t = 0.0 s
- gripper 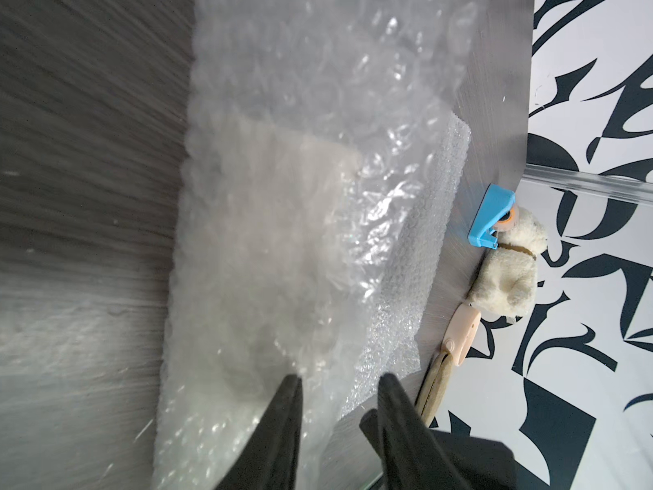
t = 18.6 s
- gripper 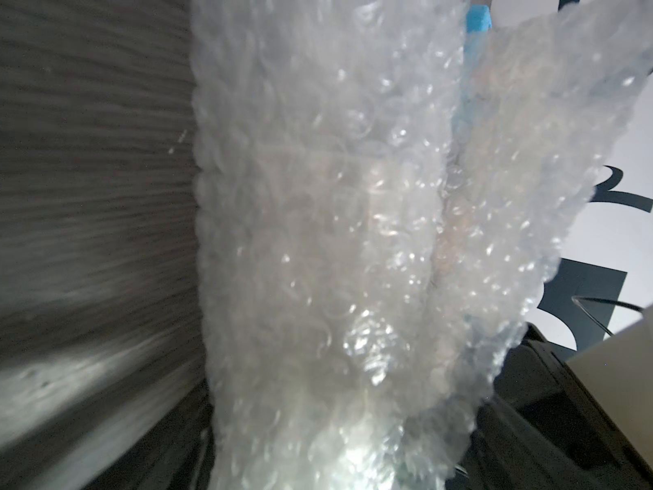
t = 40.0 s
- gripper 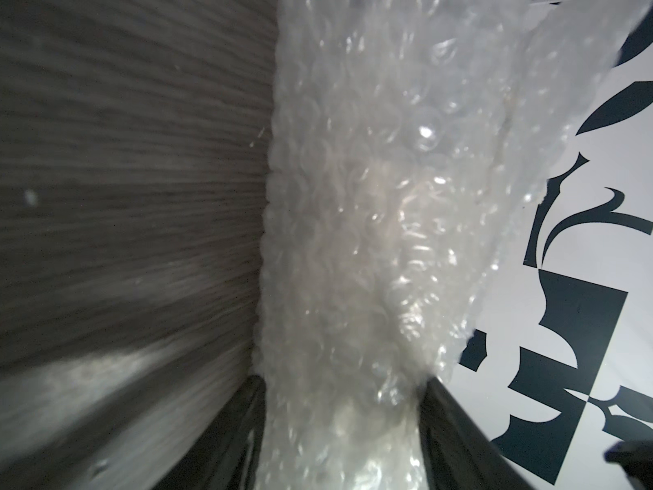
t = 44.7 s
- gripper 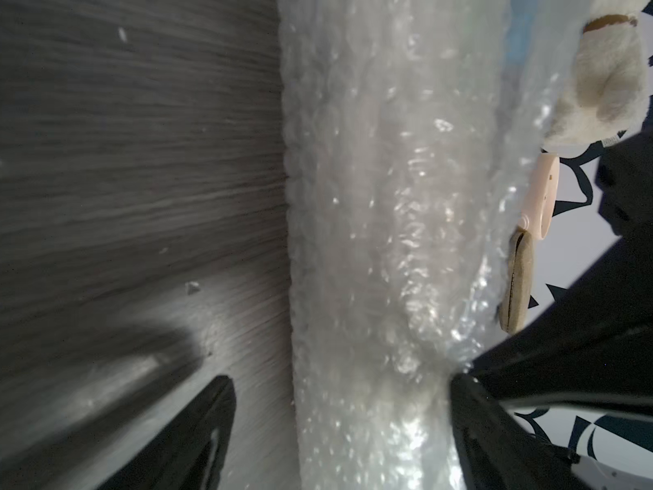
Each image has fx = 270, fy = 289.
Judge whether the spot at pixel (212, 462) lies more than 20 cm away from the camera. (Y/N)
N
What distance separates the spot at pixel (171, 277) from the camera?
The depth is 9.0 cm.
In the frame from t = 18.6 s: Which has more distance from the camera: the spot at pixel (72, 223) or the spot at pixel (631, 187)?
The spot at pixel (631, 187) is further away.
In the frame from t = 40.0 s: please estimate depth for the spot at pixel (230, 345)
Estimated at 10.6 cm.
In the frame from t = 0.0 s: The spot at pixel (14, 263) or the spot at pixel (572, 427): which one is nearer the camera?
I'd say the spot at pixel (14, 263).
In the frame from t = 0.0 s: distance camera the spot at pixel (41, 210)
That's 8.2 cm.
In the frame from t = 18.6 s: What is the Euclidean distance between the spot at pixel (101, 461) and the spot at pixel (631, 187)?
Just about 69.8 cm.
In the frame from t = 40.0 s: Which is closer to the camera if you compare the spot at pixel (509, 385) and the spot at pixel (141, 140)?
It looks like the spot at pixel (141, 140) is nearer.
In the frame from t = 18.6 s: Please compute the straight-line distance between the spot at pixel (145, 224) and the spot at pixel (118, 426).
My estimate is 6.1 cm.
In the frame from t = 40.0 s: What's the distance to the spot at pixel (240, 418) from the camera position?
I'd say 7.3 cm.
